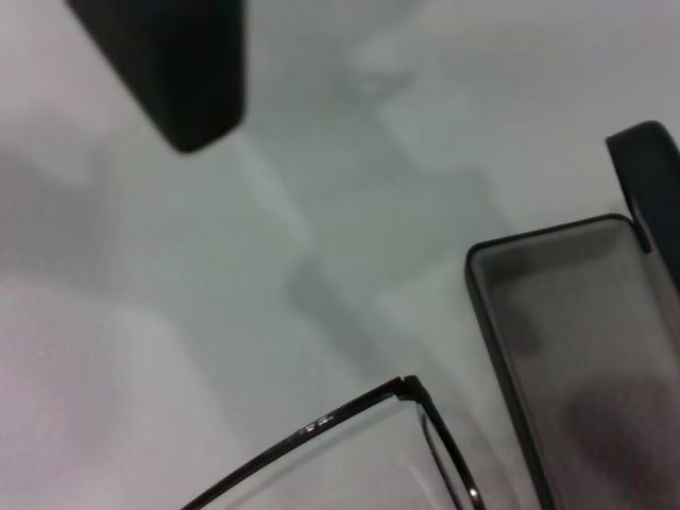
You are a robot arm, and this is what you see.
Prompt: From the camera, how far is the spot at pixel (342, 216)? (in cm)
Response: Around 26.6 cm.

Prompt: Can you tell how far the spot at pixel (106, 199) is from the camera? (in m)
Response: Around 0.274 m.

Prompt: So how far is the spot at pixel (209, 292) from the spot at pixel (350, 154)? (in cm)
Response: Around 8.4 cm.

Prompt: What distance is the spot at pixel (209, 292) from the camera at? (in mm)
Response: Around 255 mm.

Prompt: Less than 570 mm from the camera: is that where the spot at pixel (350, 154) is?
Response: Yes.

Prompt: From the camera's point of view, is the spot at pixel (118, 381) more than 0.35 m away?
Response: No.

